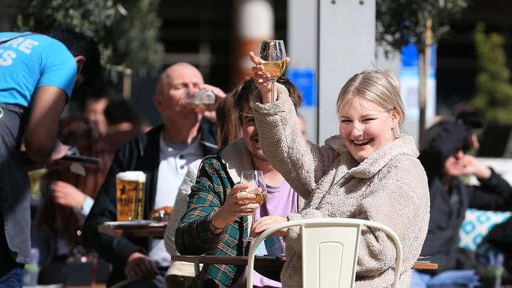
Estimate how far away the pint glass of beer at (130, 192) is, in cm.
1053.1
